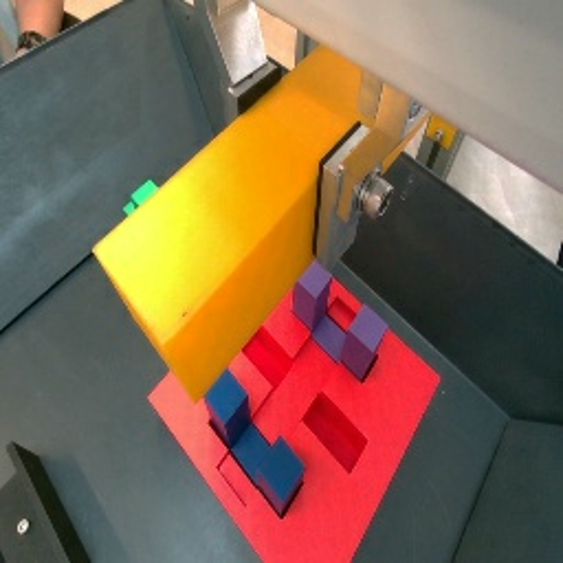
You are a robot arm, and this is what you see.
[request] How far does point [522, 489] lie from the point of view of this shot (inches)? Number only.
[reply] 13.8
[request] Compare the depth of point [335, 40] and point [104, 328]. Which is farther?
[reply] point [104, 328]
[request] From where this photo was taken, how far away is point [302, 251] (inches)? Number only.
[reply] 5.5
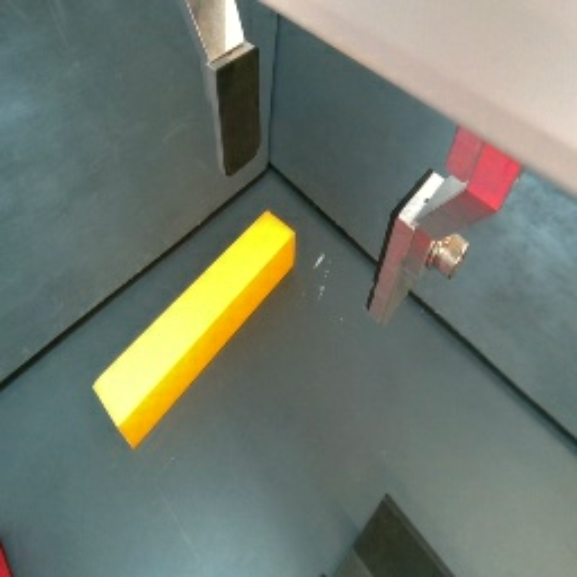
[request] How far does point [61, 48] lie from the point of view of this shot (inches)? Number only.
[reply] 11.0
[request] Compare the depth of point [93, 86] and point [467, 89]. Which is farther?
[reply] point [93, 86]
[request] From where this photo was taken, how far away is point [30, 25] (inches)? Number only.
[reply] 10.4
